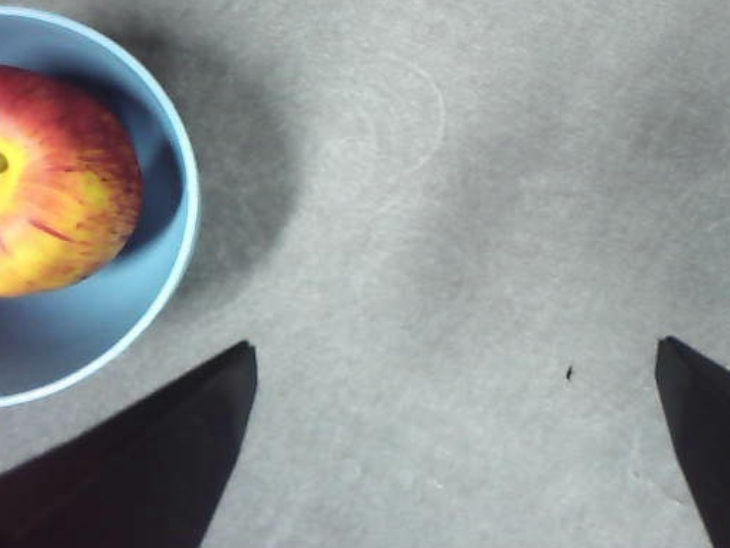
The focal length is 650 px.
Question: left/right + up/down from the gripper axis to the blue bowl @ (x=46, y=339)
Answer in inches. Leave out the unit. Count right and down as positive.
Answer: (-5.4, 2.0)

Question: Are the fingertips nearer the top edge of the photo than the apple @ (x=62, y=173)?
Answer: no

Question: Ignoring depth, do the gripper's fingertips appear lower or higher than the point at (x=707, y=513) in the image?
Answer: higher

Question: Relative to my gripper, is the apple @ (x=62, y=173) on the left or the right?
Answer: left

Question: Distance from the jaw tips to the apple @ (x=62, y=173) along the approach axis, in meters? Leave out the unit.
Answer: 0.075

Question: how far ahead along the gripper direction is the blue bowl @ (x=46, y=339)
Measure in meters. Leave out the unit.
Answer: 0.084

